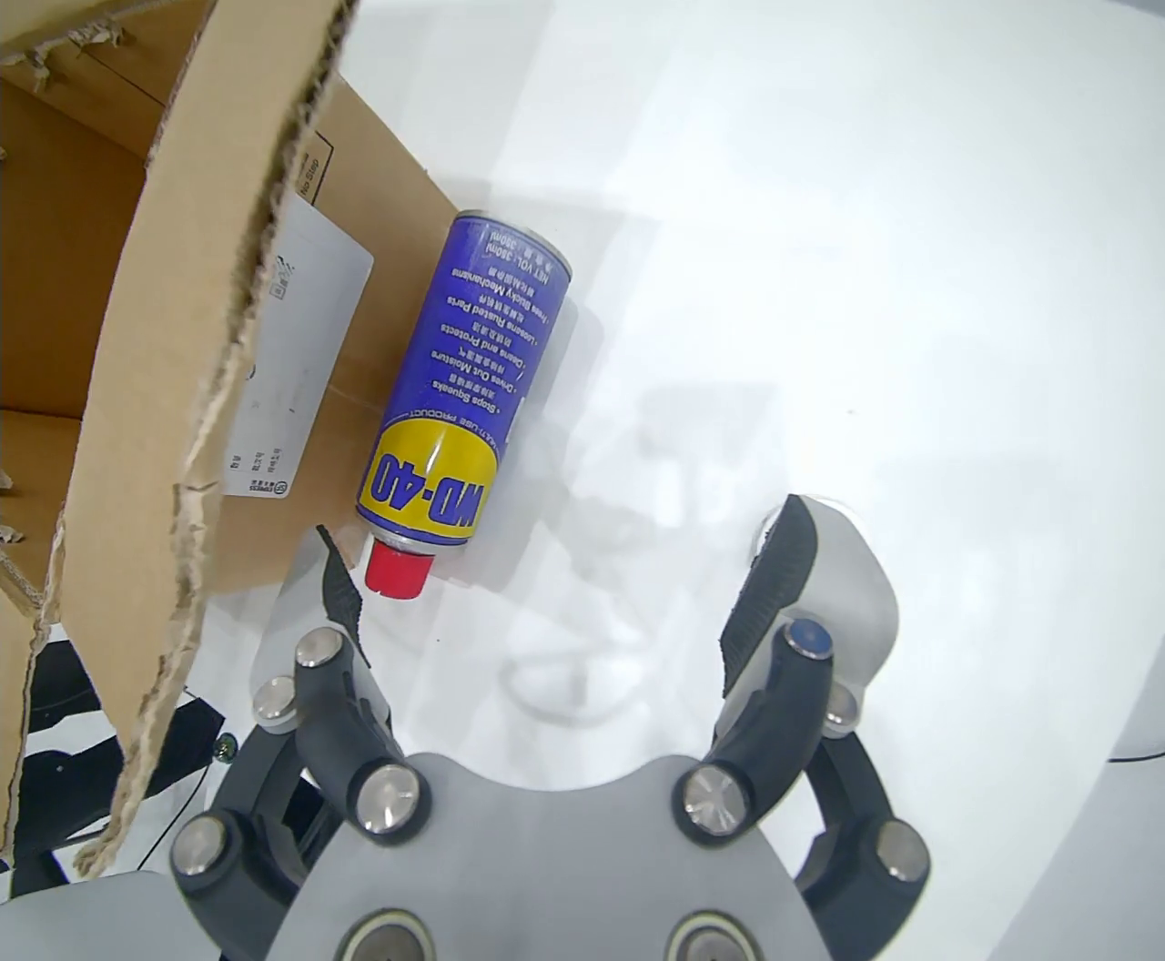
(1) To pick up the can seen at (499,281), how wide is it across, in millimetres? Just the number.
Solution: 62
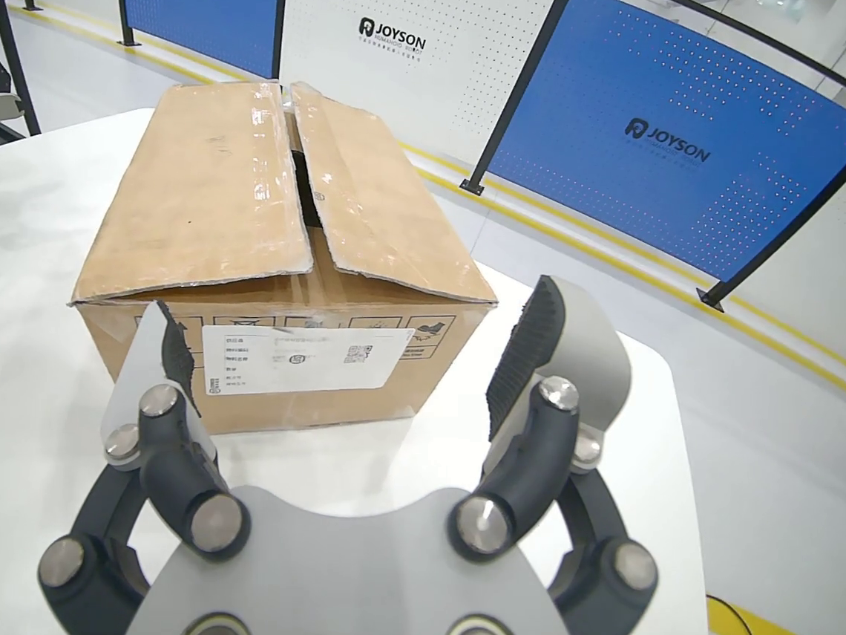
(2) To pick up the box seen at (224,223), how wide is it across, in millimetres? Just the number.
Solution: 273
